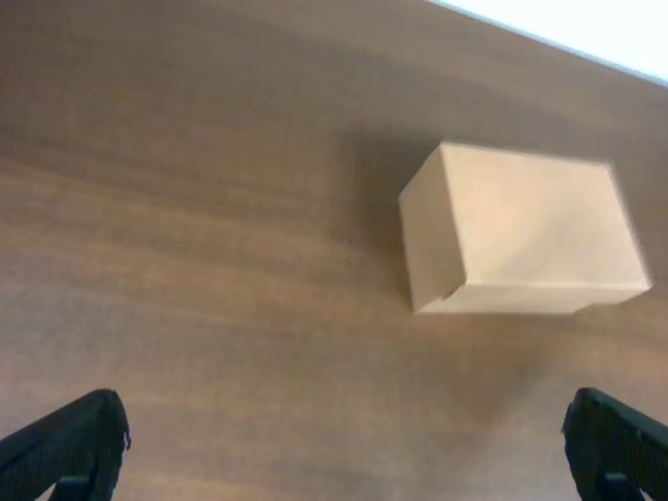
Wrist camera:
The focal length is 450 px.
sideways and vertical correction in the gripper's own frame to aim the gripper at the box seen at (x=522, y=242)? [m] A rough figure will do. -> 0.15 m right, 0.09 m down.
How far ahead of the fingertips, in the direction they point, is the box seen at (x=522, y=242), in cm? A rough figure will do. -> 28 cm.
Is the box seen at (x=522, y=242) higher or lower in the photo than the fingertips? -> Higher.
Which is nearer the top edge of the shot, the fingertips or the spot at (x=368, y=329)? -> The spot at (x=368, y=329).
